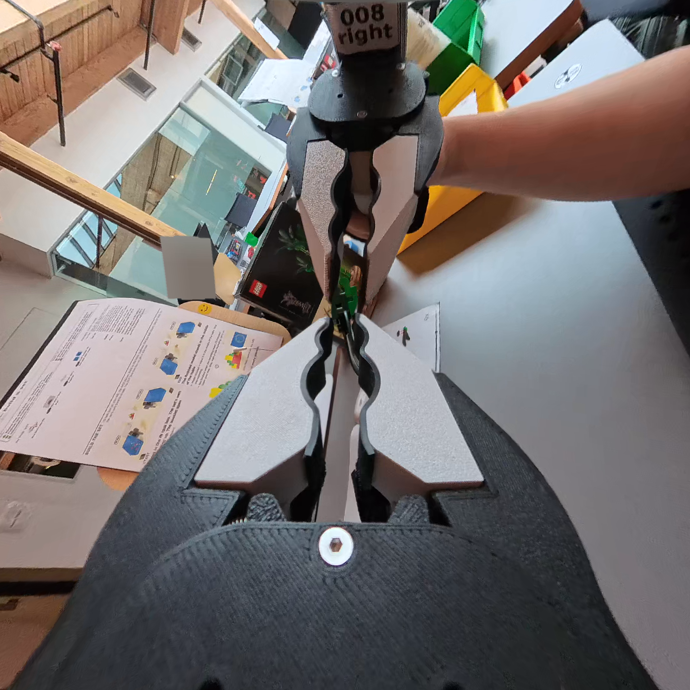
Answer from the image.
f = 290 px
The grey table at (541, 335) or the laptop at (575, 71): which one is nearer the camera? The grey table
depth check: the yellow bin at (470, 97) vs the small green lego plant assembly at (344, 300), which is farther The yellow bin
What is the true 3D distance from the black lego box at (283, 276) to the laptop at (575, 71) in cm? 56.7 centimeters
How far from the camera would you say the black lego box at (283, 276) is in cm? 53.5 centimeters
Report the depth value at the spot at (92, 121). (Unit: cm) 406.7 centimeters
Estimate the distance from the camera to the printed instruction sheet at (131, 374). (Unit: cm) 48.5 centimeters
How much farther into the scene does the spot at (58, 203) lie than the spot at (617, 418) in cm? 323.9 centimeters
